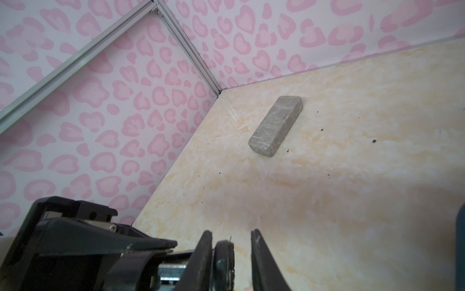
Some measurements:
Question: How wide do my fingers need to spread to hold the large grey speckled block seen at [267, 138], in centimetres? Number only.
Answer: 6.9

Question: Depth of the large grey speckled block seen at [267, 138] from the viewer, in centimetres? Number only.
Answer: 37.7

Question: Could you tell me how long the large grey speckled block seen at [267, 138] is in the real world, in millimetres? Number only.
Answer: 164

